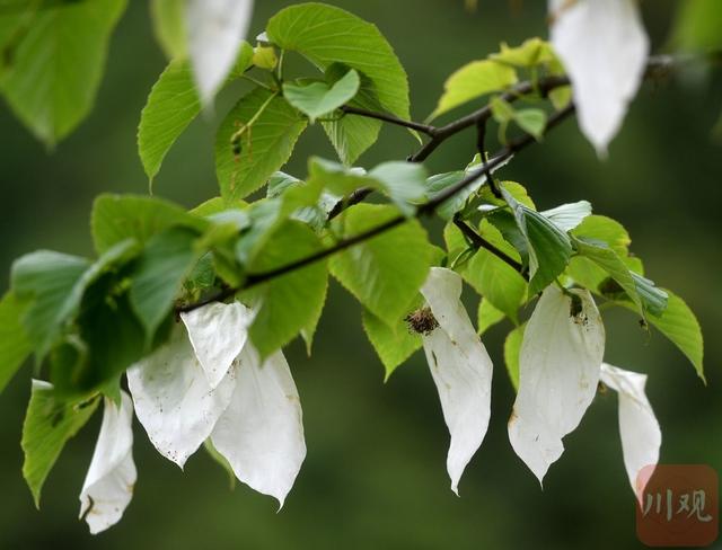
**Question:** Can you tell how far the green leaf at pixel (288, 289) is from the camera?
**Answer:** 39.5 in

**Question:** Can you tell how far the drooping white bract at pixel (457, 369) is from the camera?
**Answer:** 46.3 in

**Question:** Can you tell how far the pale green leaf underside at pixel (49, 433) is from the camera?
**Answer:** 47.0 in

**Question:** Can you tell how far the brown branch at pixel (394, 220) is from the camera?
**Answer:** 38.7 in

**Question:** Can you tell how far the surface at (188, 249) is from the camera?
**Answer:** 37.4 in

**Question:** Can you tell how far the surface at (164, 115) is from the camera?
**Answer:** 46.9 in

